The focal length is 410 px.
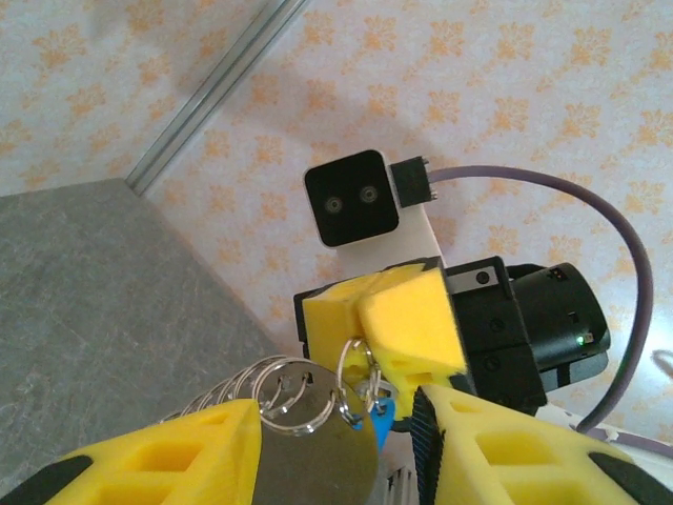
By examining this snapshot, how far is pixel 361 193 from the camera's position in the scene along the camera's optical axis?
0.649 feet

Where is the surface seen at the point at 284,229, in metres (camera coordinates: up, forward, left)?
(0.041, 0.720, 0.082)

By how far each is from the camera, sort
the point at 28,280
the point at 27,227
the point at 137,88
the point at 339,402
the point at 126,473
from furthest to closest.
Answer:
the point at 137,88, the point at 27,227, the point at 28,280, the point at 339,402, the point at 126,473

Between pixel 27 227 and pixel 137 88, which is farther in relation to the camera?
pixel 137 88

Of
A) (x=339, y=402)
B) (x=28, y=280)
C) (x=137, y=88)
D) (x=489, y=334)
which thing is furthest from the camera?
(x=137, y=88)

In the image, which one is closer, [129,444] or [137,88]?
[129,444]

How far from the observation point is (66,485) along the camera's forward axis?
57 mm

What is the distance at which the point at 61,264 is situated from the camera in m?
0.508

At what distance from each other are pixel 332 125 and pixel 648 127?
1.445ft

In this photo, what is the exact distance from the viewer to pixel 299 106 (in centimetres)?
65.6

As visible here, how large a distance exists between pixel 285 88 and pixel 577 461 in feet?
2.185

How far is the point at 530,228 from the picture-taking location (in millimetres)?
629

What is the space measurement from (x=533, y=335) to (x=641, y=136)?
49.8 centimetres

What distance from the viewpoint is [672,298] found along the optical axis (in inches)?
24.06

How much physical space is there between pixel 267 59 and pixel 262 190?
20.8 centimetres

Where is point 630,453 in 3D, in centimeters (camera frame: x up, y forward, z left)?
(-14.4, 29.4, -21.5)

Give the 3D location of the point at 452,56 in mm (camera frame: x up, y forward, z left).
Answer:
(282, 588, -174)

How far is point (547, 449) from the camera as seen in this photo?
0.068 m

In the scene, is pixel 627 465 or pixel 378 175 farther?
pixel 378 175

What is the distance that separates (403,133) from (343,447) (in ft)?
1.915

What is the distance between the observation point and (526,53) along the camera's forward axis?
0.566 m

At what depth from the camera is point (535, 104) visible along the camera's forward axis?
0.581 meters

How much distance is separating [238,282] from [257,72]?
365mm
